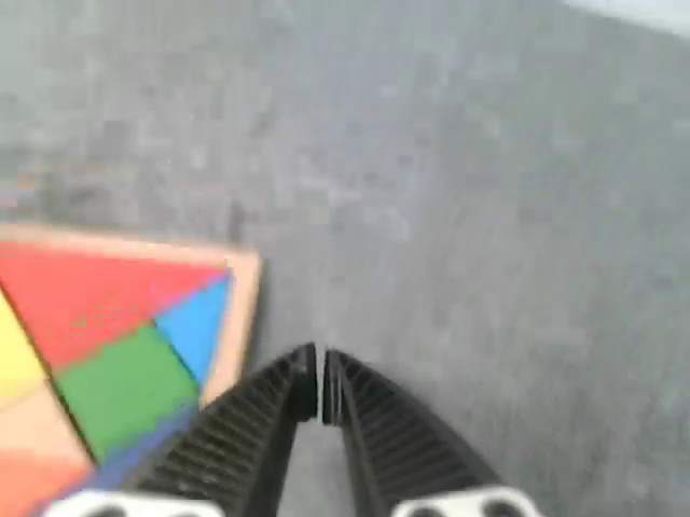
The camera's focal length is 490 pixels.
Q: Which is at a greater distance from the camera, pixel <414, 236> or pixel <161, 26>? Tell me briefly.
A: Pixel <161, 26>, by depth.
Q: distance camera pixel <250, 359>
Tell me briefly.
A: The camera is 191 mm from pixel <250, 359>.
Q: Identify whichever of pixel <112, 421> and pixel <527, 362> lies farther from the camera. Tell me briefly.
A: Pixel <527, 362>.
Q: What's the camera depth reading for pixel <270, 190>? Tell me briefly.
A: That's 228 mm.
